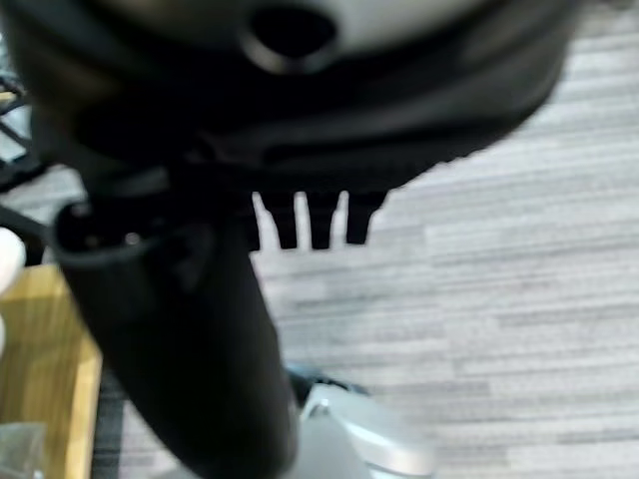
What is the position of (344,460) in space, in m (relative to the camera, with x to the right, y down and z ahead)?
(0.013, 0.108, 0.154)

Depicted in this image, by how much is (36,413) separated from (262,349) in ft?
1.926

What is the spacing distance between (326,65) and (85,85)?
0.110 feet

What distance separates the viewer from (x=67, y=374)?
449mm

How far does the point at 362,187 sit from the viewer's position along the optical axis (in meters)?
0.066

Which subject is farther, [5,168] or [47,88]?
[5,168]

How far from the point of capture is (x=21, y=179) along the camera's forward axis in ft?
2.417

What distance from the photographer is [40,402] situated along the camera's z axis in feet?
1.436

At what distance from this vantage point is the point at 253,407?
0.218 ft

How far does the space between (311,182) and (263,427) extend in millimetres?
57

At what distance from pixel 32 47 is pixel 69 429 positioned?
1.859 feet

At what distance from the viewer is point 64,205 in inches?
2.16

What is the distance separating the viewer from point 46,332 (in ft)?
1.546

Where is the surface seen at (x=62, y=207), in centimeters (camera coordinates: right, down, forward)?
(-4.6, -0.8, 5.5)

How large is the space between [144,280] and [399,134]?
48 millimetres

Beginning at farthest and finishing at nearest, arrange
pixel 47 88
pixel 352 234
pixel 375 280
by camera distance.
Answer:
pixel 375 280 → pixel 352 234 → pixel 47 88

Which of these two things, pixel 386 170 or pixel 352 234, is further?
pixel 352 234

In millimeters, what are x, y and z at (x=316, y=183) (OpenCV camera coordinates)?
(-1, -13, 60)

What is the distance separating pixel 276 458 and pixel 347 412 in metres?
0.263

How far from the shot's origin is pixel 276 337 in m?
0.072

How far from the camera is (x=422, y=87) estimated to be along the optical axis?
0.047 metres

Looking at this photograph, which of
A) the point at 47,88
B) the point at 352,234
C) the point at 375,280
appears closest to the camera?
the point at 47,88
